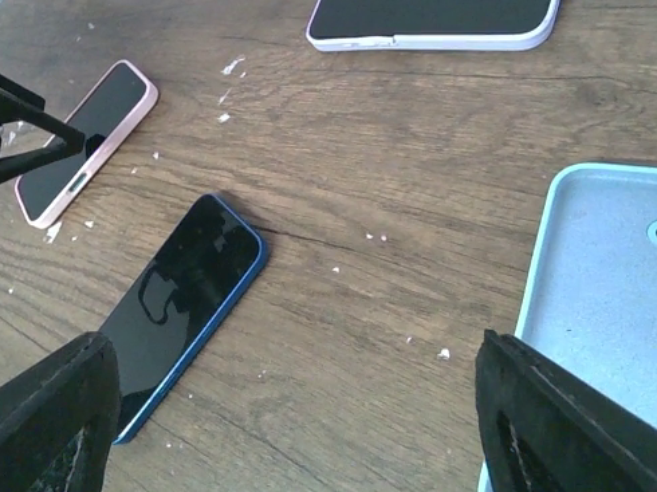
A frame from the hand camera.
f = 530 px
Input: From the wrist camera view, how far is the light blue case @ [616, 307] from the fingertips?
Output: 0.166 m
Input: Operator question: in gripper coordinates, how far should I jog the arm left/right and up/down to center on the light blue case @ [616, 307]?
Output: 0.125 m to the right, then 0.061 m down
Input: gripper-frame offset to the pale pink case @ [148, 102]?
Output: 0.119 m to the left, then 0.051 m down, then 0.330 m forward
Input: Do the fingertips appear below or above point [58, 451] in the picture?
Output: above
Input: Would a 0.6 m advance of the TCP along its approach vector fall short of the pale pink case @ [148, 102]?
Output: no
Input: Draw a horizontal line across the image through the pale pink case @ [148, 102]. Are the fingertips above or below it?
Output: below
